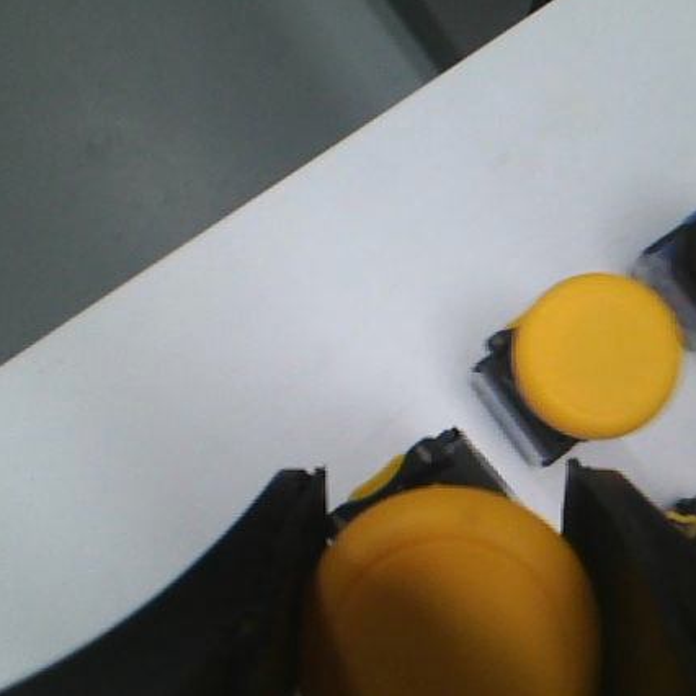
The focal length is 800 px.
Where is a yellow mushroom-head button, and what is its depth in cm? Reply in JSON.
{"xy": [450, 629], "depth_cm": 9.8}
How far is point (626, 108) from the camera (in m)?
0.27
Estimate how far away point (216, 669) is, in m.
0.07
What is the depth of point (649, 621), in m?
0.09
